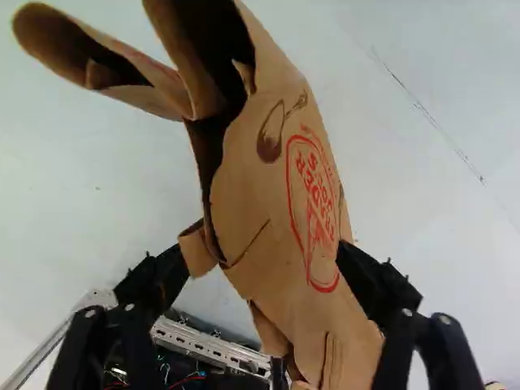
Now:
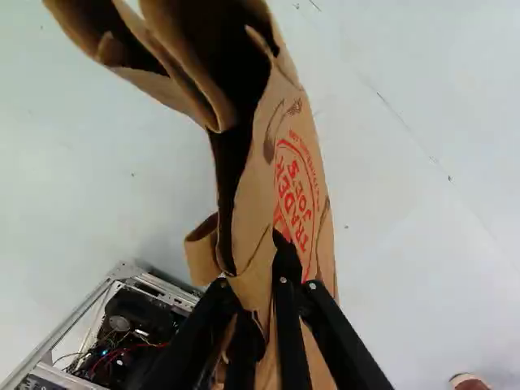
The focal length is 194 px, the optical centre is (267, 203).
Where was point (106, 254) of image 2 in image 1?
[80, 278]
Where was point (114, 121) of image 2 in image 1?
[68, 126]
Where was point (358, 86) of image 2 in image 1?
[369, 67]
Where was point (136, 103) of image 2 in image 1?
[90, 102]
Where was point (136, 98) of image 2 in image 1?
[90, 96]
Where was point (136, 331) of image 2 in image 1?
[111, 370]
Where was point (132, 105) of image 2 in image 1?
[86, 105]
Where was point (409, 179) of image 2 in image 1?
[434, 183]
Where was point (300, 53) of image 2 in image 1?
[291, 26]
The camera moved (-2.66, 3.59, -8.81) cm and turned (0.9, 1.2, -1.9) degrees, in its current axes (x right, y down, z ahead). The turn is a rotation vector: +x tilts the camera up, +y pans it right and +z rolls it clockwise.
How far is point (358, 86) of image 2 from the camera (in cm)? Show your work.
In image 1: (369, 67)
Lens distortion: small
Without the rotation = (369, 67) rotated by (-0.9, -1.2, 1.9) degrees = (367, 76)
Disparity in y = 76 - 86 = -10 px
Pixels from centre = 76 - 203 = -127 px
Depth = (focal length * move down - pixels from centre * move ahead) / disparity = (194 * 3.59 - (-127) * (-8.81)) / (-10) = (696.46 - 1118.87) / (-10) = -422.41 / (-10) = 42.2 cm
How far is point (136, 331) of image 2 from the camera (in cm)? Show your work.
In image 1: (111, 370)
Lens distortion: too large to triangulate
Estimated depth ~ 47.7 cm
